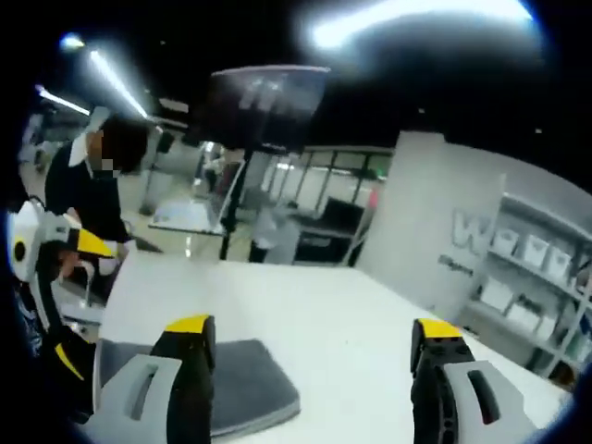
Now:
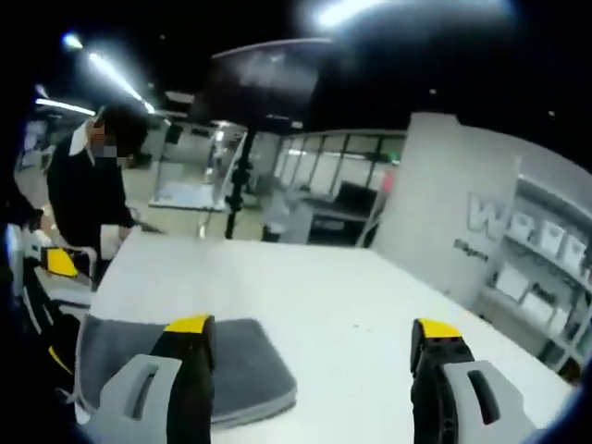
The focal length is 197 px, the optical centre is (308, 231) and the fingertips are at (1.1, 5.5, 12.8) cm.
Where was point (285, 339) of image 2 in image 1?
[286, 355]
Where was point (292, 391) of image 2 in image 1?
[296, 401]
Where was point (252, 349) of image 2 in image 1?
[256, 365]
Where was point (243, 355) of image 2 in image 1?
[248, 371]
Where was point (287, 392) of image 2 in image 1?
[291, 402]
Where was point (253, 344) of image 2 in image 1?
[257, 361]
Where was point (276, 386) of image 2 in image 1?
[280, 396]
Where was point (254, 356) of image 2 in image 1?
[259, 372]
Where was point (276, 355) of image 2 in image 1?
[279, 370]
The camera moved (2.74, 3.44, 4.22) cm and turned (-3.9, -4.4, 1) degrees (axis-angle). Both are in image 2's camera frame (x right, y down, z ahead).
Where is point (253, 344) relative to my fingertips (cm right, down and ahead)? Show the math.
Match in image 1: (257, 361)
Lens distortion: large, but it has little effect on this depth
With the camera's turn undone = (257, 361) rotated by (3.9, 4.4, -1) degrees = (277, 341)
Disparity in x = 277 - 253 = 24 px
Pixels from centre = 277 - 308 = -31 px
Depth = (focal length * move right - pixels from centre * move ahead) / disparity = (197 * 2.74 - (-31) * 4.22) / 24 = (539.78 - (-130.82)) / 24 = 670.6 / 24 = 27.9 cm
Right of the camera: about -9.2 cm
Down from the camera: about 18.8 cm
Offset = (right, down, depth) - fingertips = (-9.2, 18.8, 27.9) - (1.1, 5.5, 12.8) = (-10.3, 13.3, 15.1) cm
Between the fingers? no
